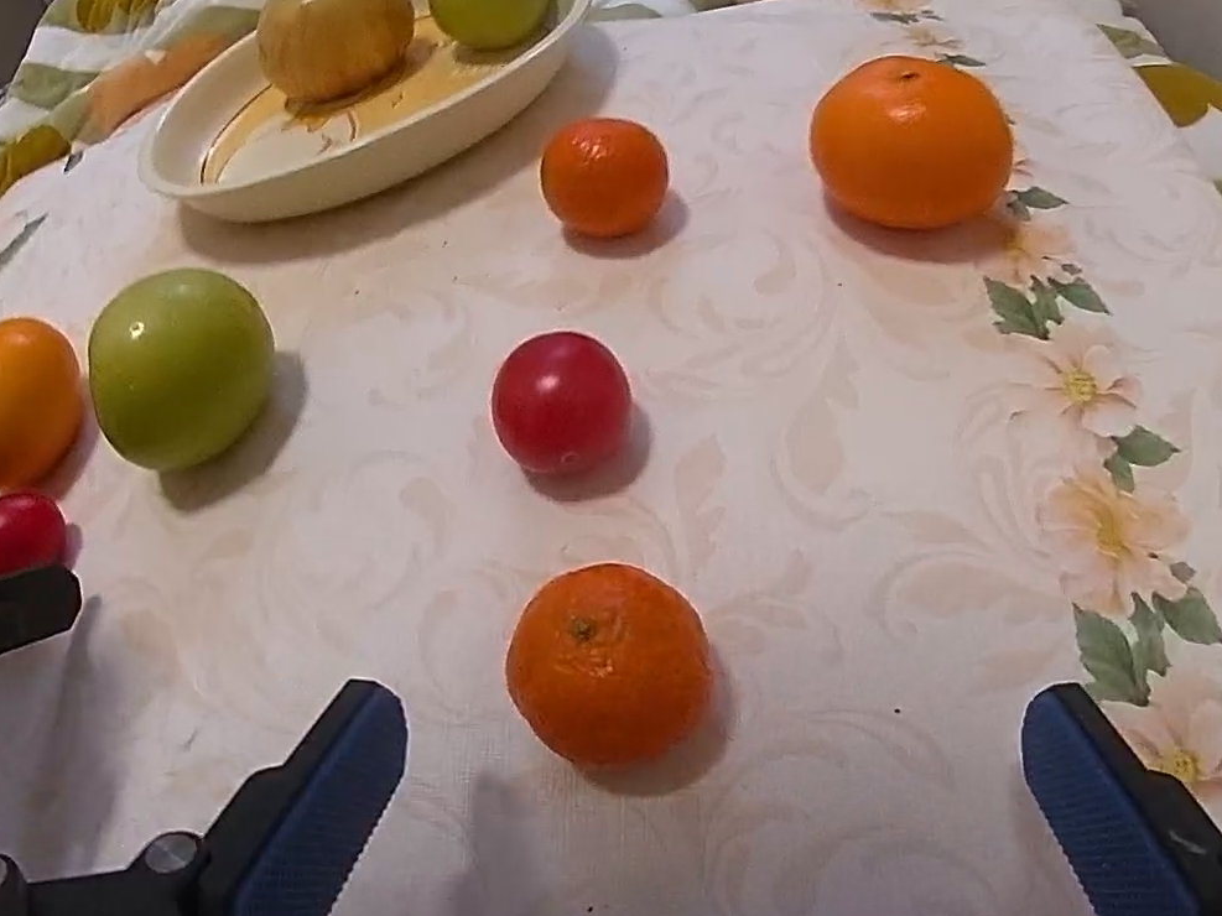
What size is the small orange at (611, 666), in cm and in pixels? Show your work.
Real size ≈ 3.6 cm
Endpoints: (547, 583), (675, 750)
Size in pixels = √((675 - 547)² + (750 - 583)²) = 210 px
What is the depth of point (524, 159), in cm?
24.2
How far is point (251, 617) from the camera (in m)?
0.155
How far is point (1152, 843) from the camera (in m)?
0.068
